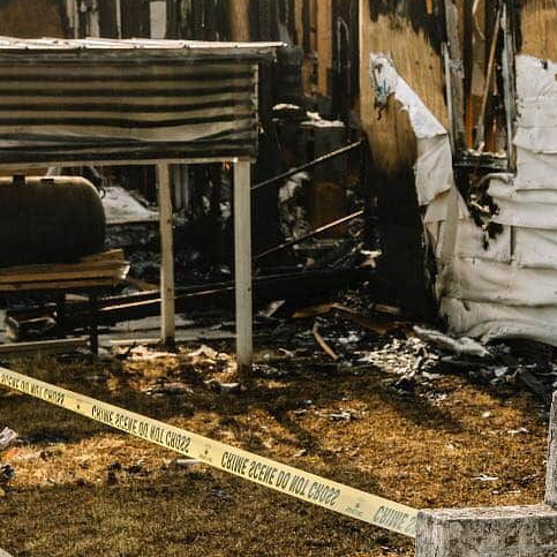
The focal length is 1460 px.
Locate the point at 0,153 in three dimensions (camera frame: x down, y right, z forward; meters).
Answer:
(-0.95, -2.11, 11.05)

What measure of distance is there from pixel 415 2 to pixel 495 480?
5.77m

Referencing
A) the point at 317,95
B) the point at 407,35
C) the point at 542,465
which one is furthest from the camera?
the point at 317,95

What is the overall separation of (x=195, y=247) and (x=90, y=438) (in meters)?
8.44

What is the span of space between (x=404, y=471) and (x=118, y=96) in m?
4.05

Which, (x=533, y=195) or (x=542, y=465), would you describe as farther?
(x=533, y=195)

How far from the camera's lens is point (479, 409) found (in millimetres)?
11300

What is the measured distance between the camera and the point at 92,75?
11528mm

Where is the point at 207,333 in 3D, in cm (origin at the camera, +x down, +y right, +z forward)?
(55, -70, 1434)

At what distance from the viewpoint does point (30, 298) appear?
1629 cm

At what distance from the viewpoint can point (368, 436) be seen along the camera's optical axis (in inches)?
416

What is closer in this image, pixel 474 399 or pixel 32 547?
pixel 32 547

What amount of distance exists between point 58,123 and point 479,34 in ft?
20.0

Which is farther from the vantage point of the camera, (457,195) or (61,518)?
(457,195)

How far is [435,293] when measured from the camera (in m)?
14.0

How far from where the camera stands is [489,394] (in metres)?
11.8

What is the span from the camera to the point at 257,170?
18162 millimetres

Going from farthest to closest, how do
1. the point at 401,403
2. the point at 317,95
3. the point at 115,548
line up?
the point at 317,95
the point at 401,403
the point at 115,548

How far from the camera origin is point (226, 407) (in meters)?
11.3

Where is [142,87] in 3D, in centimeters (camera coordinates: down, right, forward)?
(-154, -110, 1181)

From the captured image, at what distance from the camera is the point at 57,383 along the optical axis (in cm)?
1184

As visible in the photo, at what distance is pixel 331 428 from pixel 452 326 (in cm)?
334

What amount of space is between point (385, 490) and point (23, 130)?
4.15m
